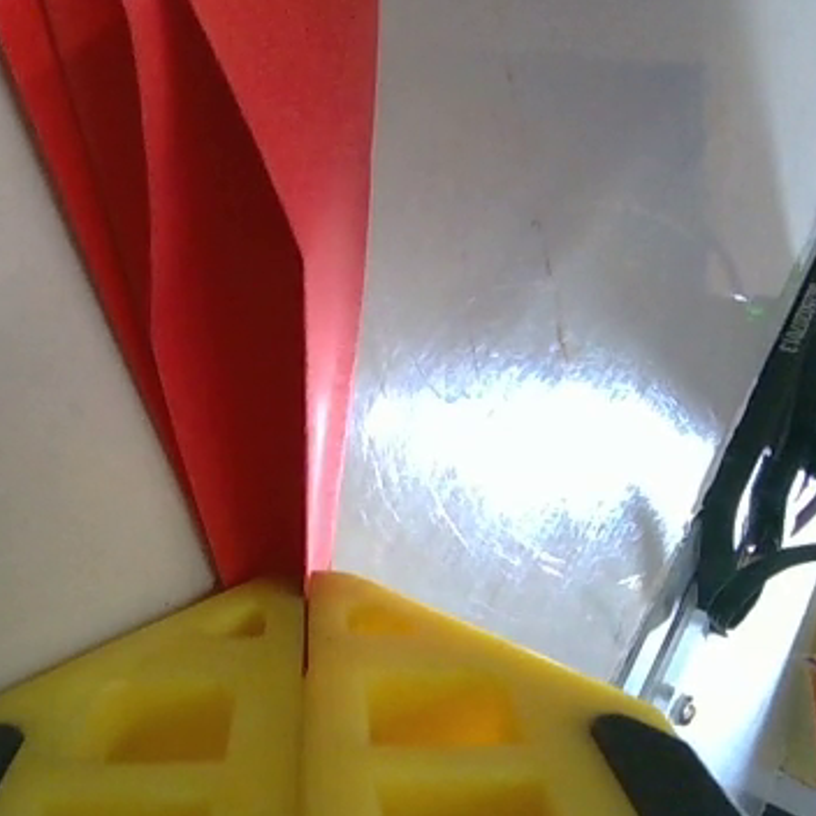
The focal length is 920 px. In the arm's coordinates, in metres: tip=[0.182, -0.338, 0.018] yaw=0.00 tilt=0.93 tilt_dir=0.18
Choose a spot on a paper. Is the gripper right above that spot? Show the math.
Paper: pixel (246, 128)
Where the gripper would land: (267, 607)
Error right in the picture ≈ -0.007 m
Error up in the picture ≈ 0.052 m
Picture right, in the arm's axes = (cos(yaw), sin(yaw)) = (cos(0.00), sin(0.00)) = (1.000, 0.000)
Picture up, in the arm's axes = (-sin(yaw), cos(yaw)) = (0.000, 1.000)
Move = error right * picture right + error up * picture up = -0.007 * (1.000, 0.000) + 0.052 * (0.000, 1.000) = (-0.007, 0.052) m
Target = tip + move = (0.182, -0.338) + (-0.007, 0.052) = (0.175, -0.286) m
Length of the move = sqrt((-0.007)^2 + 0.052^2) = 0.052 m
Lined up (within 0.02 m)? 0.052 >= 0.02, so no
